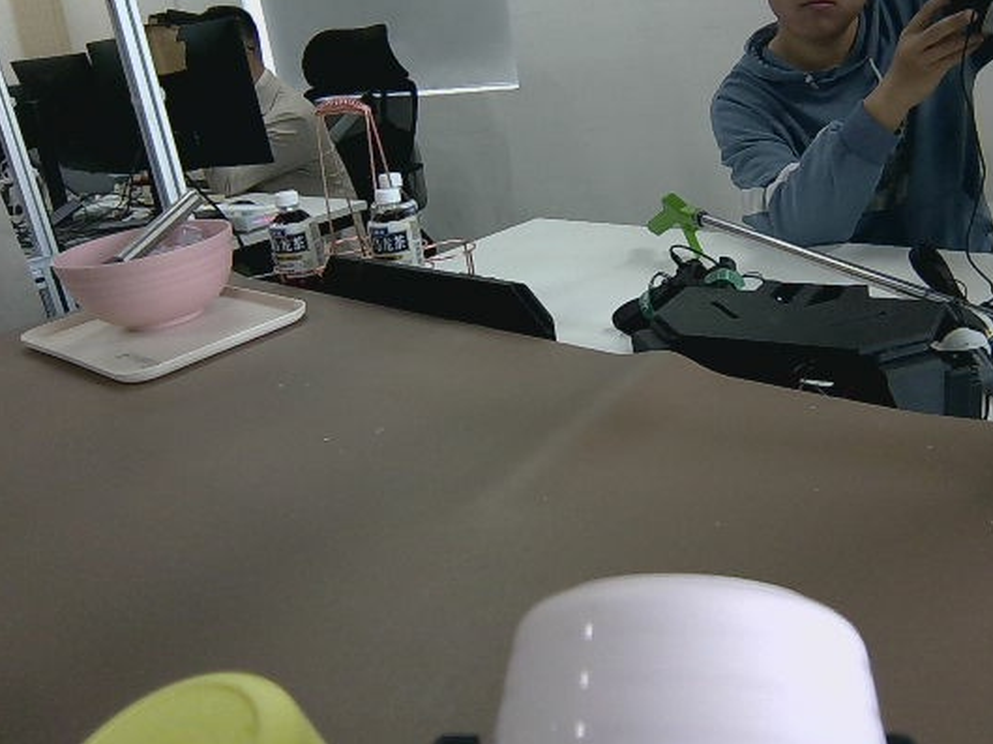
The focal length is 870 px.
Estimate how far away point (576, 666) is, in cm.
12.1
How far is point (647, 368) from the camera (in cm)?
72.9
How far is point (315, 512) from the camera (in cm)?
58.5
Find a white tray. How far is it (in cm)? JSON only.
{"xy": [133, 357], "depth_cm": 92.5}
